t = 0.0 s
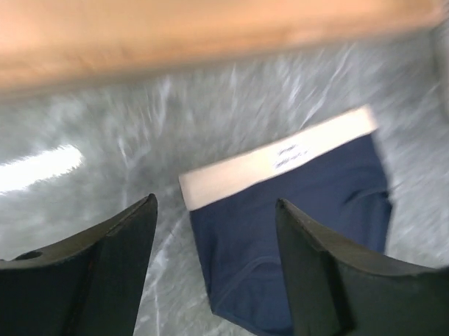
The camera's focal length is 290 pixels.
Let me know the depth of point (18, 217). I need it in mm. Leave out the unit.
230
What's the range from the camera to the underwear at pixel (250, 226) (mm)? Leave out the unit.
313
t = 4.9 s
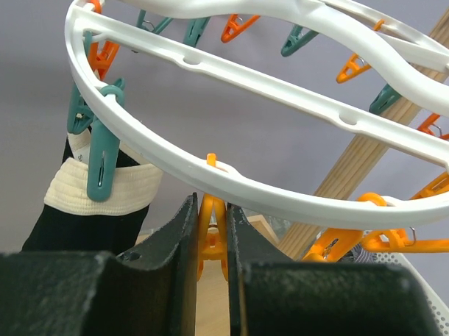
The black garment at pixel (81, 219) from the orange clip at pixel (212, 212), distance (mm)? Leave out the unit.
127
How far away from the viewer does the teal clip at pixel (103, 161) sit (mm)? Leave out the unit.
179
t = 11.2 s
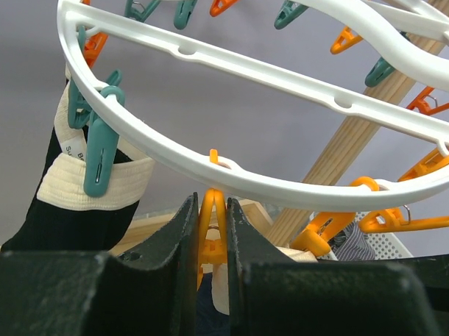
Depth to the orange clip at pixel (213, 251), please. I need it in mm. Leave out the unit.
135
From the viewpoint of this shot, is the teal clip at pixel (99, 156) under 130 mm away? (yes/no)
no
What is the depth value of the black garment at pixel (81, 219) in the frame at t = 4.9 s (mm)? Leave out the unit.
212
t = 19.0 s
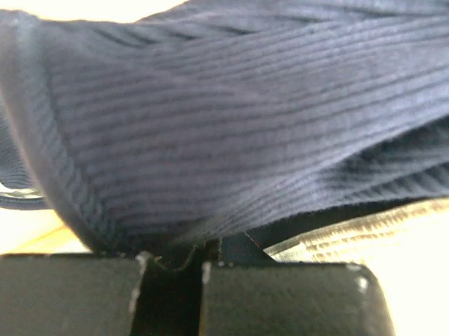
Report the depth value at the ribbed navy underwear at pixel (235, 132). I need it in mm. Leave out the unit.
75
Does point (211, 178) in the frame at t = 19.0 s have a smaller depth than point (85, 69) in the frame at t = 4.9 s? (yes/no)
yes
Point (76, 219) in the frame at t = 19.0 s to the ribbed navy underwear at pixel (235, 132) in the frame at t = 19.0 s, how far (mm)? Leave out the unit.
47
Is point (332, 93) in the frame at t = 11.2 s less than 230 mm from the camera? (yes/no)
yes
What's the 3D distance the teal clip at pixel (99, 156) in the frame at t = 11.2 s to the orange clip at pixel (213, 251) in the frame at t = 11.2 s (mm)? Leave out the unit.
90
